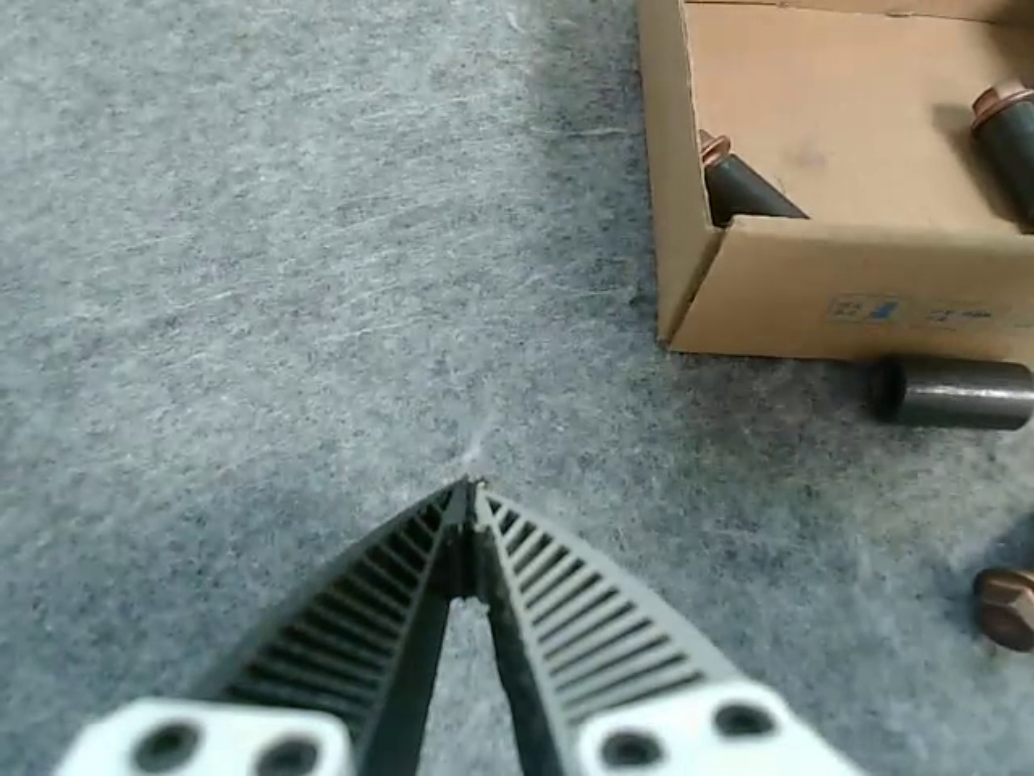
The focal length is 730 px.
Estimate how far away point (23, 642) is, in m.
0.163
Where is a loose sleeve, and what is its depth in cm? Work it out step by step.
Position in the image: (949, 393)
Opposite edges: (950, 427), (953, 359)
Span in pixels = sqrt((953 - 950)**2 + (427 - 359)**2) = 68 px
Actual span ~ 1.7 cm
Depth = focal length * actual span / span in pixels = 730 * 1.7 / 68 = 18.2 cm
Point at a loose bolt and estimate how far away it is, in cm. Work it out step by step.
Position in the image: (1005, 608)
Opposite edges: (1003, 568), (1003, 645)
Span in pixels = 645 - 568 = 77 px
Actual span ~ 1.7 cm
Depth = focal length * actual span / span in pixels = 730 * 1.7 / 77 = 16.1 cm
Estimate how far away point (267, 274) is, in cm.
20.8
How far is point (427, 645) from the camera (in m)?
0.103
